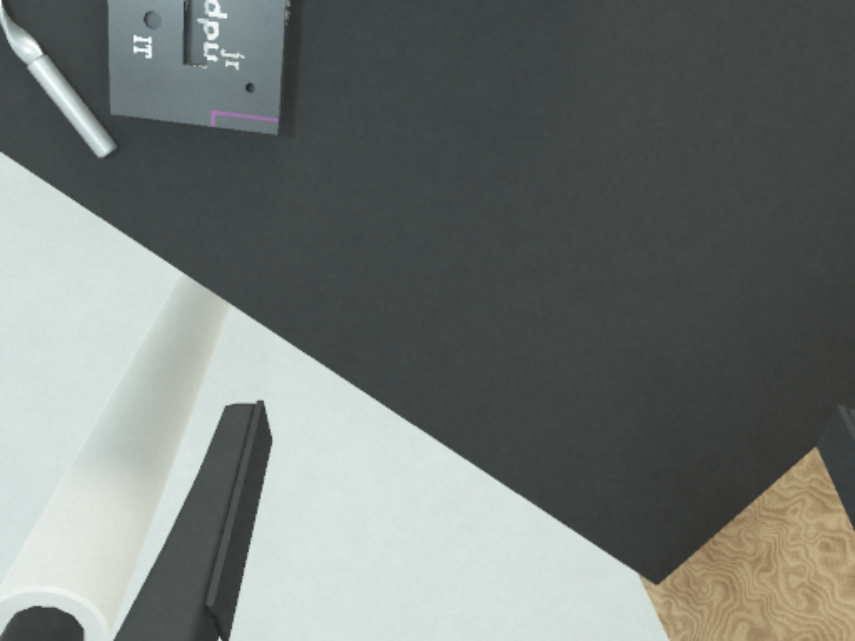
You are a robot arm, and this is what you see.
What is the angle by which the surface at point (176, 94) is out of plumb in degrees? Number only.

90

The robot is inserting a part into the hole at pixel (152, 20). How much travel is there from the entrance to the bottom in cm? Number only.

0.5

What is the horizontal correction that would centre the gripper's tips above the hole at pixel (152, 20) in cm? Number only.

14.7

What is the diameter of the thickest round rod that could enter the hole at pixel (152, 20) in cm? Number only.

0.9

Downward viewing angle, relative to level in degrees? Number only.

65

